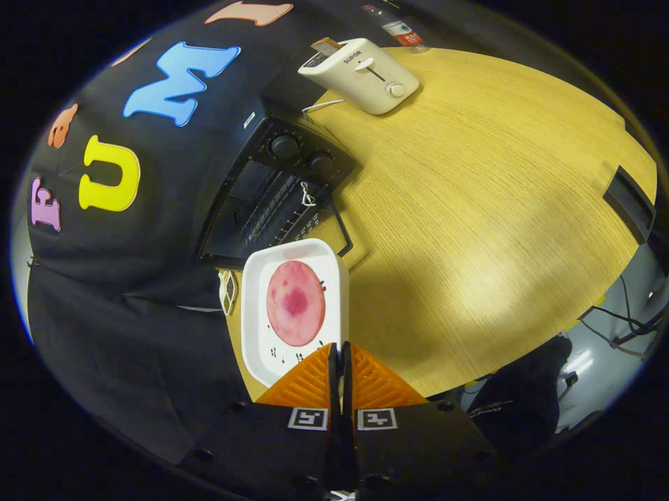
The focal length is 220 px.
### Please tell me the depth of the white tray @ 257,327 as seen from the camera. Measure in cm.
~22.2 cm

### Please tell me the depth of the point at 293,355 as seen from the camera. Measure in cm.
~18.1 cm

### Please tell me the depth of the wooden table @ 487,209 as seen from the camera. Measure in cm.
~20.3 cm

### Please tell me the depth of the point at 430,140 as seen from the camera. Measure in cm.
~28.2 cm

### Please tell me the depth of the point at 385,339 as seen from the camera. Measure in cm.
~26.1 cm

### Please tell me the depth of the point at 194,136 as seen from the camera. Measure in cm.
~48.9 cm

